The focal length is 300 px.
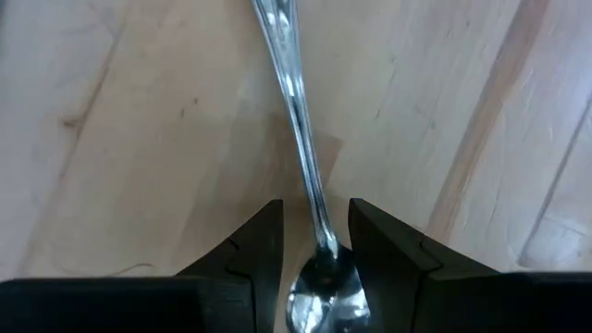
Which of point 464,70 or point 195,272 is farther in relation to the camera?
point 464,70

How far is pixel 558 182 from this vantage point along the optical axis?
0.124m

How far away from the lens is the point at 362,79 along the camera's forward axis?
11.4 cm

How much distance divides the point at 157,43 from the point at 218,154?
45mm

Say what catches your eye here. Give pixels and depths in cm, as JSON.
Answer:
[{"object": "silver spoon", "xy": [298, 105], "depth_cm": 11.0}]

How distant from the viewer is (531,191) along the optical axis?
12.3cm

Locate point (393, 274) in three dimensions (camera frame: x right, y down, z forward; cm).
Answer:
(2.6, 2.8, 7.7)

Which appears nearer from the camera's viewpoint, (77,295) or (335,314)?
(77,295)

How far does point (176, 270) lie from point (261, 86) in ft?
0.250

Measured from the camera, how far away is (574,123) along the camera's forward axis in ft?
0.402

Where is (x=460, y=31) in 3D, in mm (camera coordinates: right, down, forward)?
(64, -52, 116)

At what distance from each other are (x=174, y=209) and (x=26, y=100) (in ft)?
0.207

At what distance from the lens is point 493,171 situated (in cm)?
12.1

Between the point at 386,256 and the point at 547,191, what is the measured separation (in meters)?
0.092

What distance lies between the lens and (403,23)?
11.3cm

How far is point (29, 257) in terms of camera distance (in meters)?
0.108

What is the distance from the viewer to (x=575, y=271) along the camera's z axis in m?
0.128

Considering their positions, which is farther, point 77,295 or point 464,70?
point 464,70
